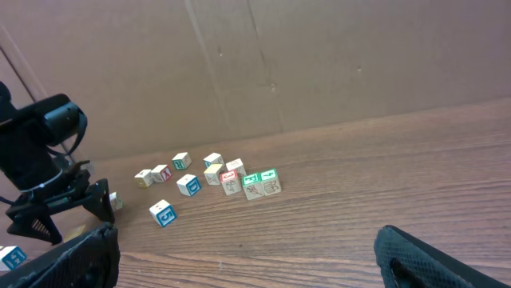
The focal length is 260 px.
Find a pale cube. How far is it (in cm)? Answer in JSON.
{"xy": [229, 179], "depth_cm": 46.4}
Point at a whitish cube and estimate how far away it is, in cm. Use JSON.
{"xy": [272, 187], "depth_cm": 43.1}
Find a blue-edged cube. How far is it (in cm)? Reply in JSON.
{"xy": [162, 211], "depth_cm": 44.0}
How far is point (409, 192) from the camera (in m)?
0.35
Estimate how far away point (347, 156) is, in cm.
46.9
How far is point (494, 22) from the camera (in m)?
0.44
